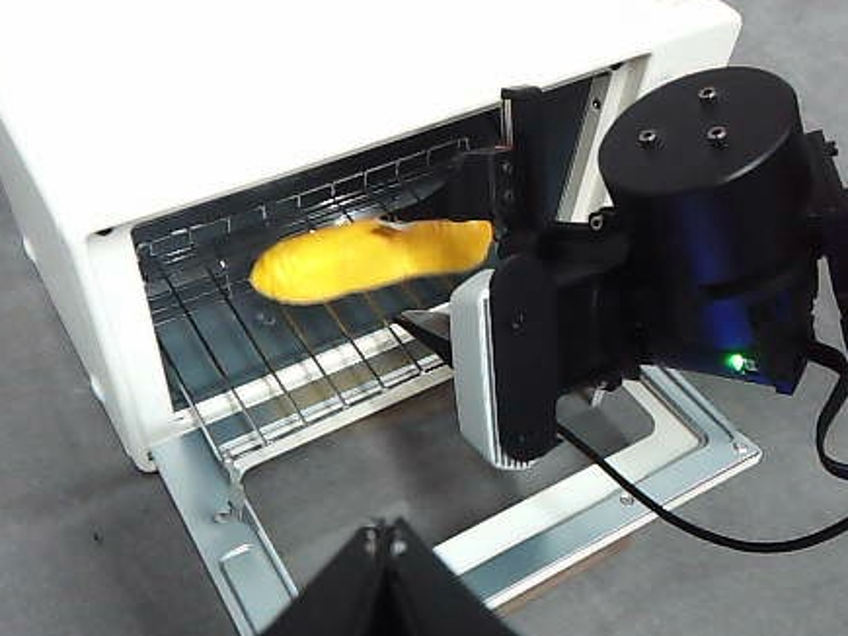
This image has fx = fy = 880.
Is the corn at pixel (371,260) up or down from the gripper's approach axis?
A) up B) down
B)
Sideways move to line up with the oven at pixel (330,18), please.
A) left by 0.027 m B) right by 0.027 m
A)
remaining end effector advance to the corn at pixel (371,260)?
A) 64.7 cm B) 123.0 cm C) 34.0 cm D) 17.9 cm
C)
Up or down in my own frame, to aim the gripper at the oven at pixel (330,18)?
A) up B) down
A)
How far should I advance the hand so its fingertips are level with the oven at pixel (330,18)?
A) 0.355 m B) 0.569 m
A)
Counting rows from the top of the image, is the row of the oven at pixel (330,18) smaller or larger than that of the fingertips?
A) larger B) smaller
B)
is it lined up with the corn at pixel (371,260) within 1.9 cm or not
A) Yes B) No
B)
